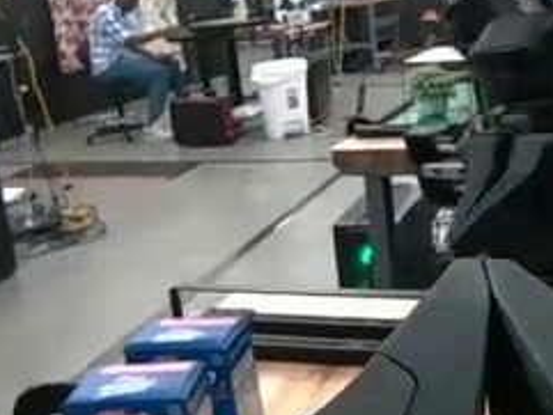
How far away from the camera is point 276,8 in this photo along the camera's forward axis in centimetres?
540.7

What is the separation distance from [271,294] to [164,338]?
0.45 metres

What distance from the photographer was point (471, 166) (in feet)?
1.33

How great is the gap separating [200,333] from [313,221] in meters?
3.36

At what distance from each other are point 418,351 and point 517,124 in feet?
1.16

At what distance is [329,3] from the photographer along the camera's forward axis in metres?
5.26

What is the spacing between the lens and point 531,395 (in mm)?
75

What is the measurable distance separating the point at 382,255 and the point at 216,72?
3917mm

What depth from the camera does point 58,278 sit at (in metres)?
3.58

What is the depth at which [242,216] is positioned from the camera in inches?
162.24

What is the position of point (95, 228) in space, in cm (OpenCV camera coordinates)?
(-92.6, 10.2, 419.8)

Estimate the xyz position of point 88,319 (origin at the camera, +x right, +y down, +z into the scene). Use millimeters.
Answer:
(-705, 431, 3104)

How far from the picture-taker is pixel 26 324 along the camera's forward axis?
3.15m

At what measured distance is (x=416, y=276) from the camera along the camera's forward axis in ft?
6.81

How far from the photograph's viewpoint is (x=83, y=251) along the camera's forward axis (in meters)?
3.92

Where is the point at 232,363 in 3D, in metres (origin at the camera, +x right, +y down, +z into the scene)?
(-0.026, 0.102, 0.510)

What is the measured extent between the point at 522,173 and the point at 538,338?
32.3 cm

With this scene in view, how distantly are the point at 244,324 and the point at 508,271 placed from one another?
447mm
